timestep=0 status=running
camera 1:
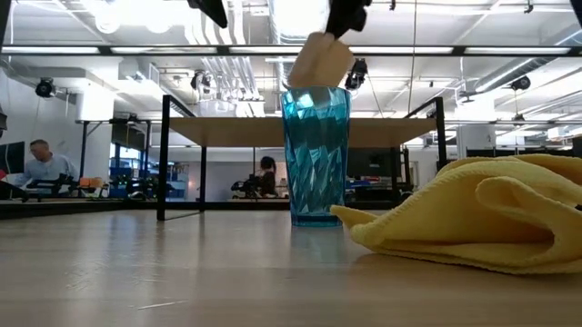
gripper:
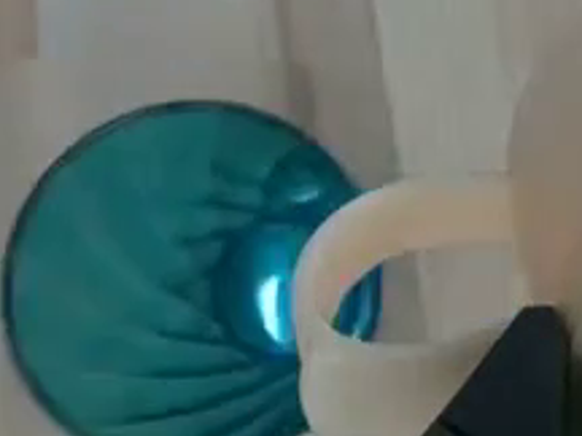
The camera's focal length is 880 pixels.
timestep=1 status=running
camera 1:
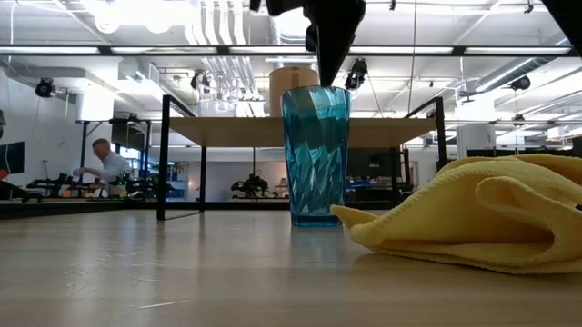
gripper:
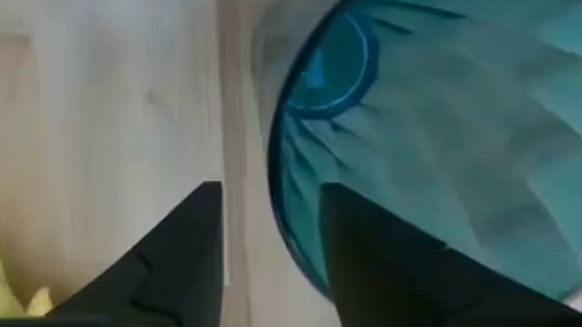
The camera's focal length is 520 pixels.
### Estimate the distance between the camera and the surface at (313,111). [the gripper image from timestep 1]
About 25.3 centimeters

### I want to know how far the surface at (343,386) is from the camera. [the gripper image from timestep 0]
About 13.1 centimeters

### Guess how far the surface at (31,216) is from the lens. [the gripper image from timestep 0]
About 22.7 centimeters

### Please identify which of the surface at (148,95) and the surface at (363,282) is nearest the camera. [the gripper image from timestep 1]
The surface at (363,282)

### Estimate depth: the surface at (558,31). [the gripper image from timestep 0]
About 22.9 centimeters

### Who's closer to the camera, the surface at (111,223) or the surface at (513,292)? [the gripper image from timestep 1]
The surface at (513,292)

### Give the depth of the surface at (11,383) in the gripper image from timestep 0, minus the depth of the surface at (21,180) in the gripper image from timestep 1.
13.6 centimeters

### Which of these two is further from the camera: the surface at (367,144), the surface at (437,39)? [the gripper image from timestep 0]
The surface at (367,144)

